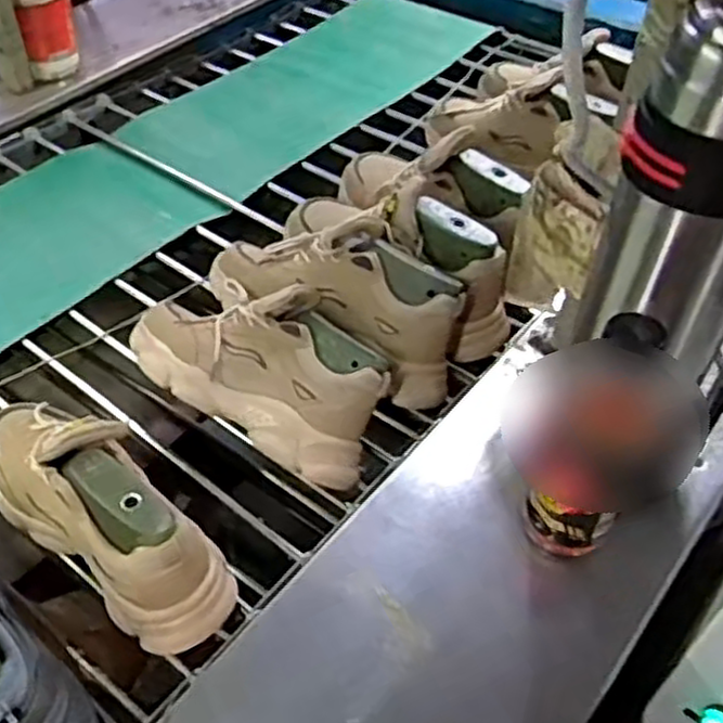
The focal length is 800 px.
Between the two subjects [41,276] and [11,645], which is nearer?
[11,645]

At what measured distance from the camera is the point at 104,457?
61.4cm

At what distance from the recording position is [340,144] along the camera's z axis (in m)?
1.202

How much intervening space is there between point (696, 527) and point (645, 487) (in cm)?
16.8

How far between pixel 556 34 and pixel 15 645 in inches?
53.92

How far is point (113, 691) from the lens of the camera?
0.916m

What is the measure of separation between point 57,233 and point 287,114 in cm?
45.7

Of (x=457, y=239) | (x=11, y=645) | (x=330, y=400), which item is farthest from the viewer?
(x=457, y=239)

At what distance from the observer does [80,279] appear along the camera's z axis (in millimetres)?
966

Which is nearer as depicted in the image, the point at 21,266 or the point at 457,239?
the point at 457,239

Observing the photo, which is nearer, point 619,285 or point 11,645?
point 11,645

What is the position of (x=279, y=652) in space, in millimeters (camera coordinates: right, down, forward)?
(-66, 226, 618)

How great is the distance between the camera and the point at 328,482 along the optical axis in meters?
0.750

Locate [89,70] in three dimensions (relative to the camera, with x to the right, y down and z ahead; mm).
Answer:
(-469, -497, 1342)

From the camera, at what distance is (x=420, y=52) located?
1485 mm

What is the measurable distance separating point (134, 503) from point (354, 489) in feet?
0.775

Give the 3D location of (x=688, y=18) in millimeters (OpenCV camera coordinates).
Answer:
(188, -200, 501)

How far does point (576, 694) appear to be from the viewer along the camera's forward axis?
613 millimetres

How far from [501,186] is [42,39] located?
755 millimetres

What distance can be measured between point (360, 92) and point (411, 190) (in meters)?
0.561

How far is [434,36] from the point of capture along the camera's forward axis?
1.547 meters

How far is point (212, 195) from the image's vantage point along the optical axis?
1097 mm

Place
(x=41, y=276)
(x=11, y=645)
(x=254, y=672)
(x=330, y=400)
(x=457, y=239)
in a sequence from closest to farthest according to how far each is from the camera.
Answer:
(x=11, y=645)
(x=254, y=672)
(x=330, y=400)
(x=457, y=239)
(x=41, y=276)
